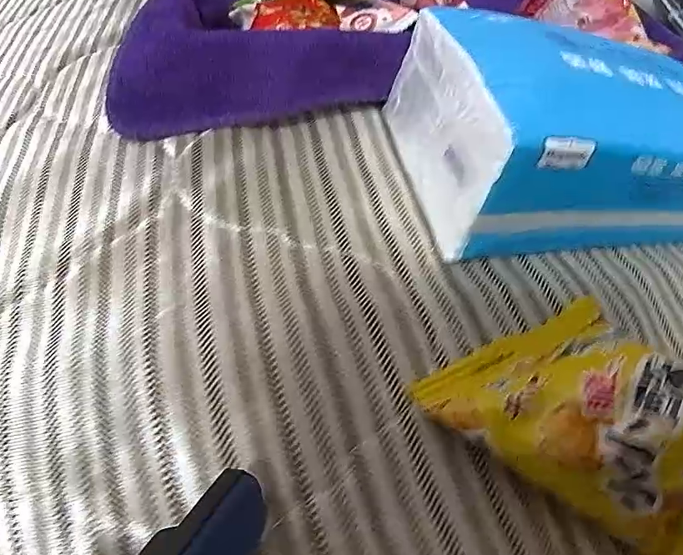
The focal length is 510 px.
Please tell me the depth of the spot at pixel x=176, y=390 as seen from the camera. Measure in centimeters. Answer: The camera is 13.0 centimeters from the spot at pixel x=176, y=390.
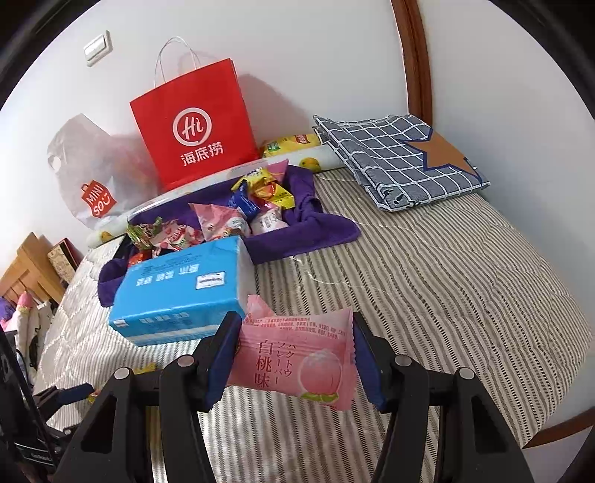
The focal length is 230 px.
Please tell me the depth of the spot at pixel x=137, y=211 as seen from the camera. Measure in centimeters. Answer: The camera is 39.7 centimeters from the spot at pixel x=137, y=211.
